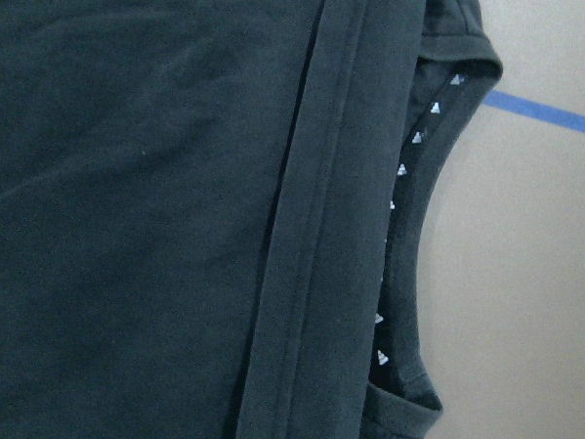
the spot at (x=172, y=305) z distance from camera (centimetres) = 21.2
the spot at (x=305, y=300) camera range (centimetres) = 20.8
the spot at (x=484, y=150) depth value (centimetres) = 24.5
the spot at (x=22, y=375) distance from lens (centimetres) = 20.1
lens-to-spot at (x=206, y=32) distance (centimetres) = 23.8
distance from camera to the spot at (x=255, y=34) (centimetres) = 24.1
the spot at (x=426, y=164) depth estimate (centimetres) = 23.6
